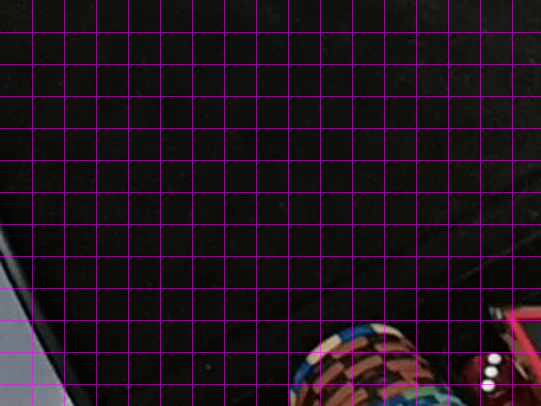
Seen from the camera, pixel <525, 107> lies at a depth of 22 centimeters.
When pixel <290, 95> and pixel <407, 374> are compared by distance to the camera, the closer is pixel <407, 374>.
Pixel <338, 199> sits 21 centimeters from the camera.
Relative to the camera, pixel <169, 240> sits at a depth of 20 centimeters.
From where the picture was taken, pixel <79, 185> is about 20 centimeters away.
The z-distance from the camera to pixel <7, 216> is 19 centimeters.
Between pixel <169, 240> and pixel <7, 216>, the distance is 5 centimeters.
